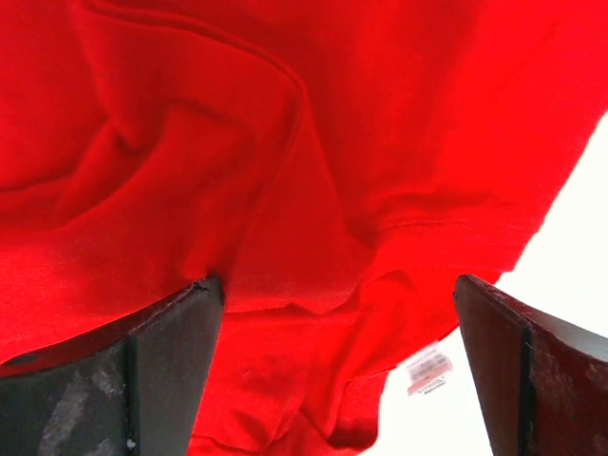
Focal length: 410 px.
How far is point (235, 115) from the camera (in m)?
0.136
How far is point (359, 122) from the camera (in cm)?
15.1
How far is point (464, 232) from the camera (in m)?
0.180
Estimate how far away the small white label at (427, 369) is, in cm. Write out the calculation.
True span ~ 2.7 cm
Edges: (410, 381), (448, 357)
Span in the image = sqrt((448 - 410)**2 + (381 - 357)**2) = 45 px
Distance = focal length * true span / span in the image = 410 * 2.7 / 45 = 24.6 cm
